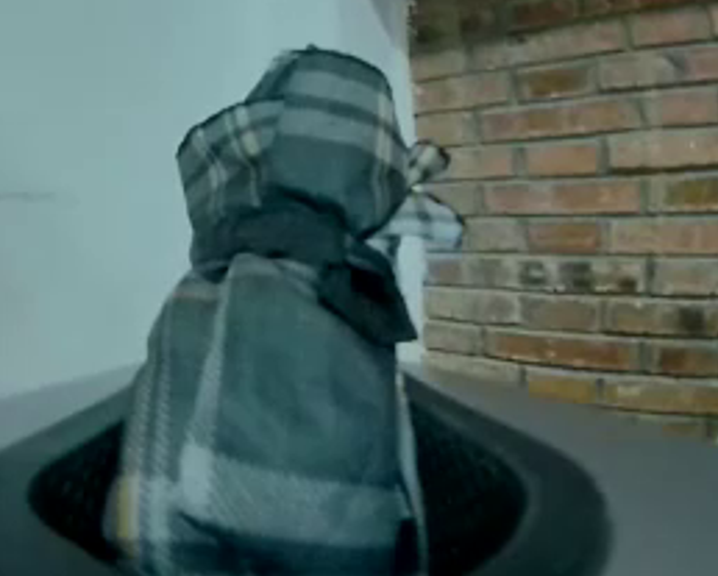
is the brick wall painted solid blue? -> No, it's bare brick
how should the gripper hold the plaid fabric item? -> Grip gently around the body, avoid snagging cloth
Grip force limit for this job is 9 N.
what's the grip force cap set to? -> The grip force limit is 9 N.
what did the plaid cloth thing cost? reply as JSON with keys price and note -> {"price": null, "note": "can't tell the price from a photo"}
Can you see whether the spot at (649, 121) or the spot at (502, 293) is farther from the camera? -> The spot at (502, 293) is farther.
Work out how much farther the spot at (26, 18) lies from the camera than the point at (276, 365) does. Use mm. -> My estimate is 200 mm.
